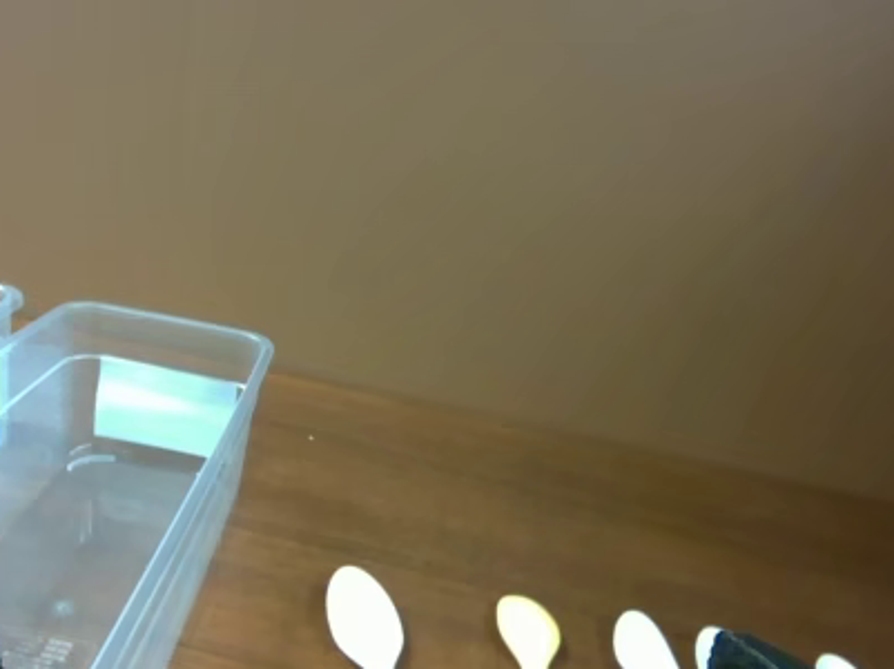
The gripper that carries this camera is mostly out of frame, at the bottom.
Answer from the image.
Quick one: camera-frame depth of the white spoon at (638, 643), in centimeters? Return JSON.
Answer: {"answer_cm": 38.0}
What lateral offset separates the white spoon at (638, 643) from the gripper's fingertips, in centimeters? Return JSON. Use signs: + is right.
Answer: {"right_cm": 15.0}
